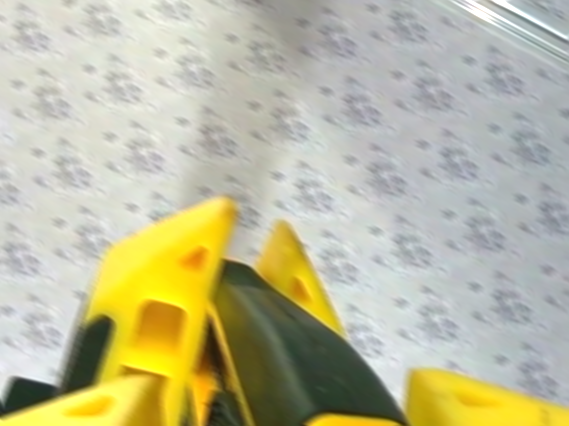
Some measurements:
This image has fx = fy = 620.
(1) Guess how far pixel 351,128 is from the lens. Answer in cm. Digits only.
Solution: 71.8
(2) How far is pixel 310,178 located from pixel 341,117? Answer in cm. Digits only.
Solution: 8.1
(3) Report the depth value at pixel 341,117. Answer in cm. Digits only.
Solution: 71.8
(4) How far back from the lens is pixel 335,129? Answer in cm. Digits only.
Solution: 71.8
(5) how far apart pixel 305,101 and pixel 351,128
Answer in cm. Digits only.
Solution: 6.2
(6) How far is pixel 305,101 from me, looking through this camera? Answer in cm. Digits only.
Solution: 71.8
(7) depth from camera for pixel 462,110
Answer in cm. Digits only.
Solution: 71.8
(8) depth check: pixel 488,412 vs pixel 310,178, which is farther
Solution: pixel 310,178
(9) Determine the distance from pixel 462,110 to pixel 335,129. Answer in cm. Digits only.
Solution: 15.2
